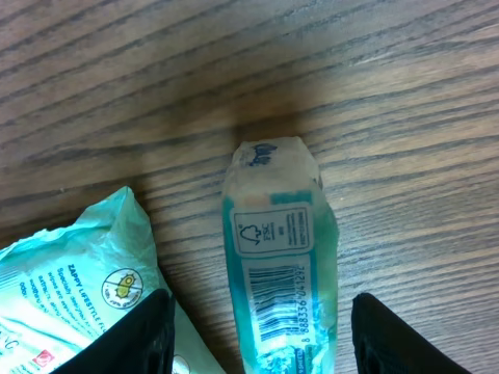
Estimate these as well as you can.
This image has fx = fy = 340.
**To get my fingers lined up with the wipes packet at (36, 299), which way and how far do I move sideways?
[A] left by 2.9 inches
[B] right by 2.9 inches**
A

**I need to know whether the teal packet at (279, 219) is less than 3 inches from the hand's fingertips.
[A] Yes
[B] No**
A

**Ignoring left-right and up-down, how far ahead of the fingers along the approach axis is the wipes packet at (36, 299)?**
0.3 inches

